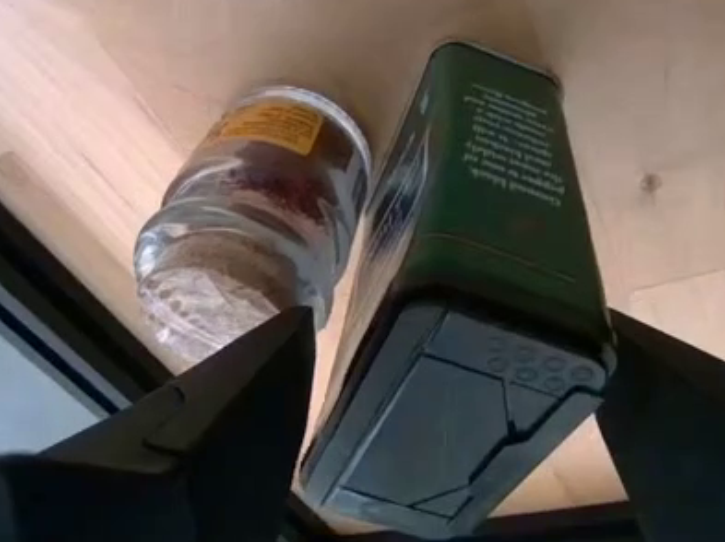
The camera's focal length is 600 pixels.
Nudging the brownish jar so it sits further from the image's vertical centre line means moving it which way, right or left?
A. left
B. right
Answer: A
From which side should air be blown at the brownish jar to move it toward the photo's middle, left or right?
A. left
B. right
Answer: A
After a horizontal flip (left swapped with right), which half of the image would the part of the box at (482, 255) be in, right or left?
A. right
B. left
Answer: B
